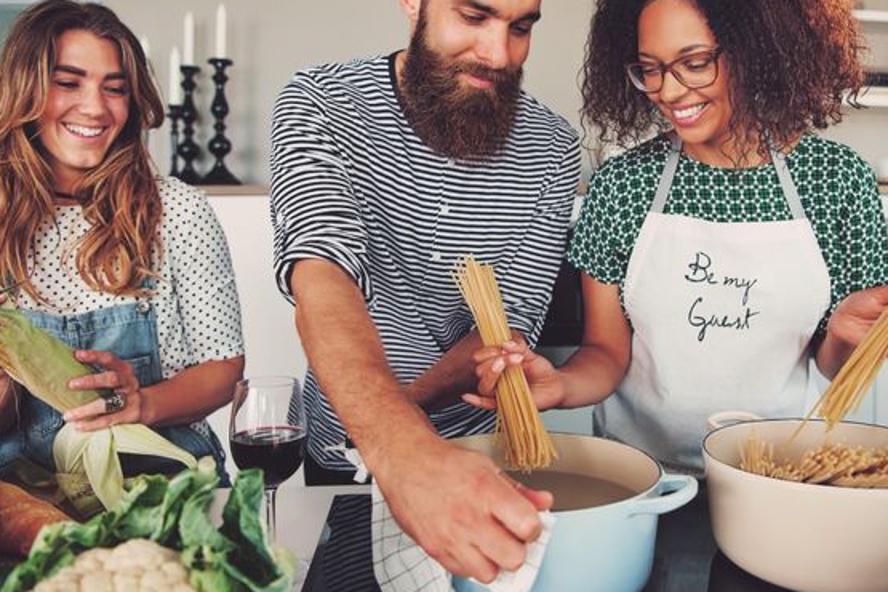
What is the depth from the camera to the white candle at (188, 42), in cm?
294.1
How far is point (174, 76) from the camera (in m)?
2.984
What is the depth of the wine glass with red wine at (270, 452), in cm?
86.6
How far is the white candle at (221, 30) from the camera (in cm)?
296.3
